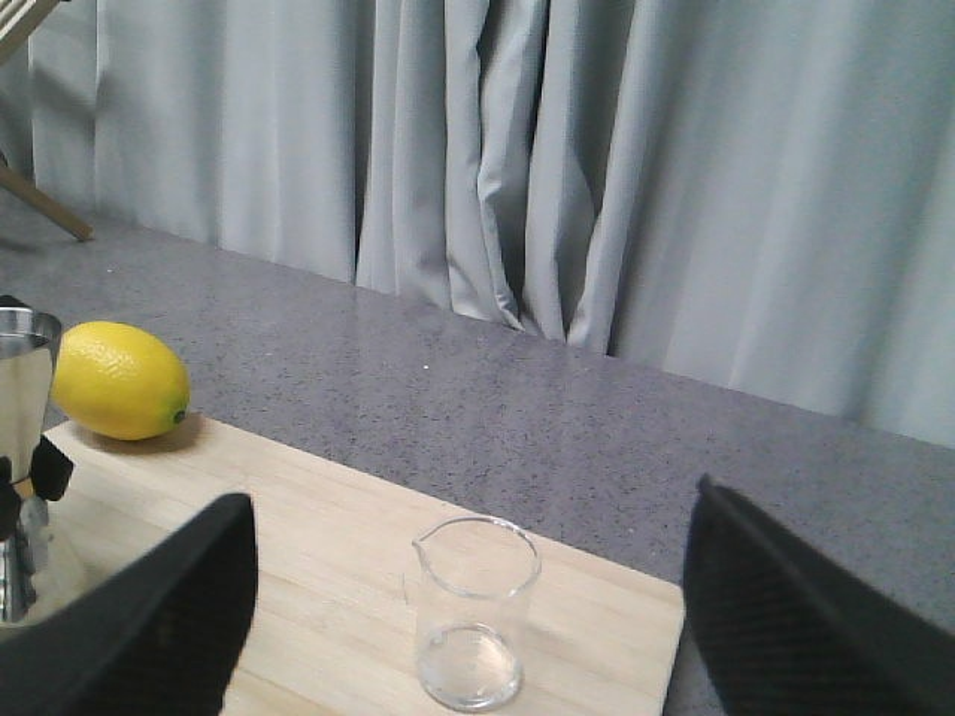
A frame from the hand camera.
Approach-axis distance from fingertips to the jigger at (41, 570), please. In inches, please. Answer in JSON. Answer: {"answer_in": 5.8}
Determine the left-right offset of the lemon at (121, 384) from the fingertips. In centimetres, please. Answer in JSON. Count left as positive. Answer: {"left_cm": 19.5}
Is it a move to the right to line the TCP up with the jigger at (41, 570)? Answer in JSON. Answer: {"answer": false}
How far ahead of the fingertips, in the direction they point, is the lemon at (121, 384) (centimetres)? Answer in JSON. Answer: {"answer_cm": 27.5}
